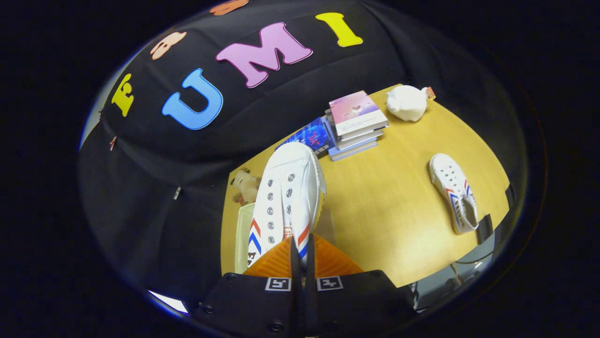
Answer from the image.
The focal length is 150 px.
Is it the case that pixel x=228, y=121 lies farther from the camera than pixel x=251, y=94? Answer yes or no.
yes

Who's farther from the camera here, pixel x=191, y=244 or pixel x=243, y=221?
pixel x=191, y=244

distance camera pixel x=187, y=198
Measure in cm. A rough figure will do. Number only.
86

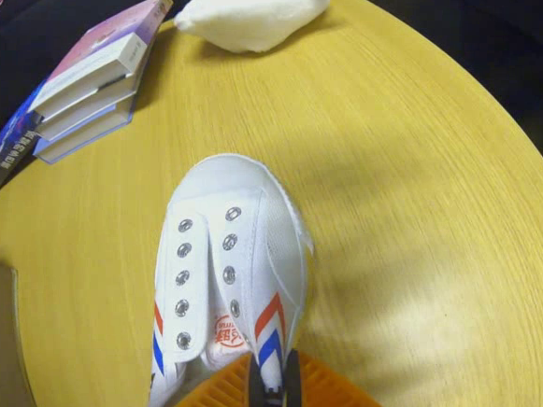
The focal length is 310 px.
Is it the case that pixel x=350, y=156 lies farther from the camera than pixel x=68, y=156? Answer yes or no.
no

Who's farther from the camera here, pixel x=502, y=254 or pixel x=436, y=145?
pixel x=436, y=145

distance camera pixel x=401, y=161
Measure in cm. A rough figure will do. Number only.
22

